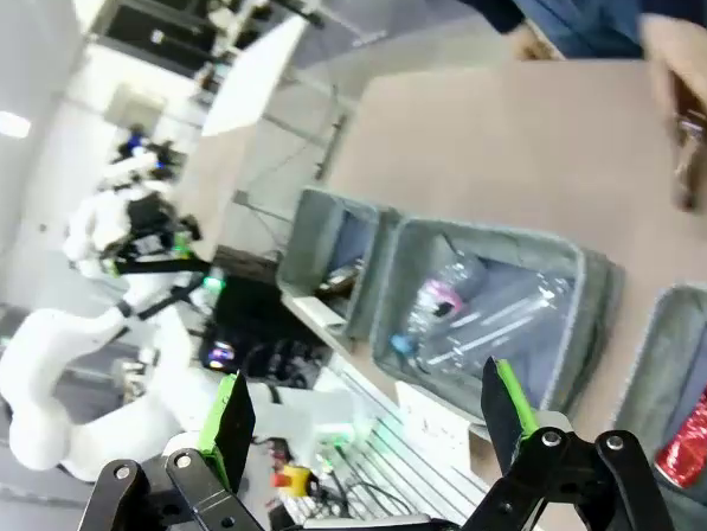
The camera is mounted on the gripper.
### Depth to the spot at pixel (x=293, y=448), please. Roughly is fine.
about 844 mm

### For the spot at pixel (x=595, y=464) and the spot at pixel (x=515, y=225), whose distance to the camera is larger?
the spot at pixel (x=515, y=225)

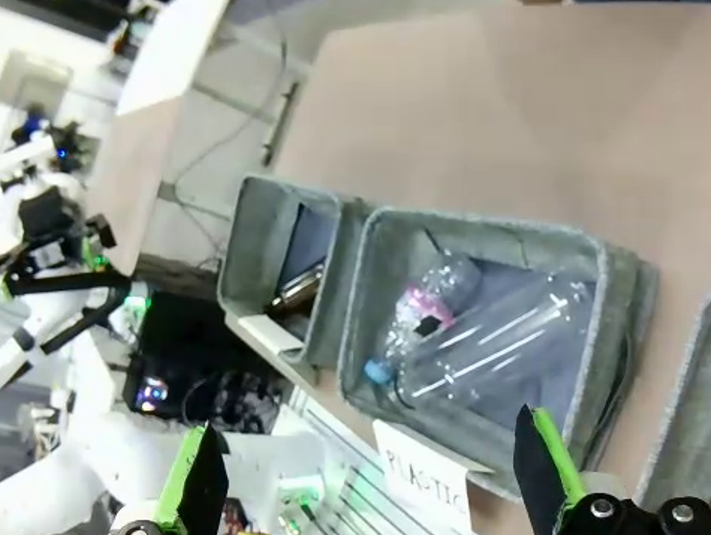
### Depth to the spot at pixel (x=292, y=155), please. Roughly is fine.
about 952 mm

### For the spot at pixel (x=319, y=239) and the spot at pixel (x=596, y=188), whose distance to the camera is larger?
the spot at pixel (x=319, y=239)

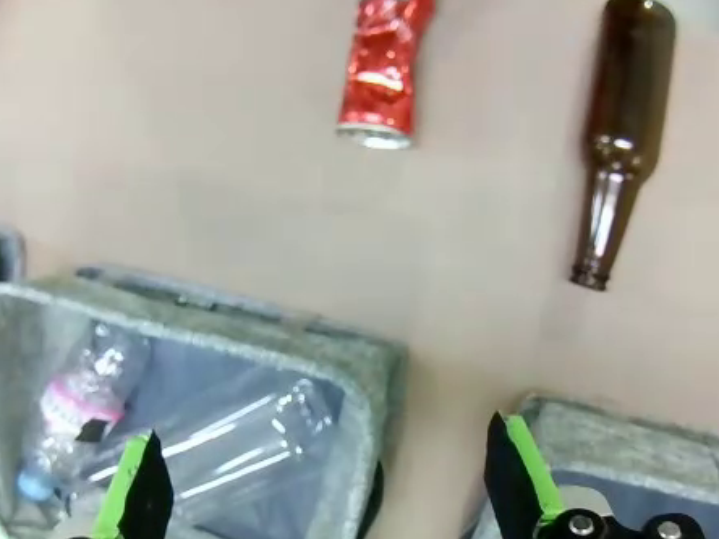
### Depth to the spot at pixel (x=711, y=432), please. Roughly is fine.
about 342 mm

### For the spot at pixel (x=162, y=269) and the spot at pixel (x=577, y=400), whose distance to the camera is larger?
the spot at pixel (x=162, y=269)

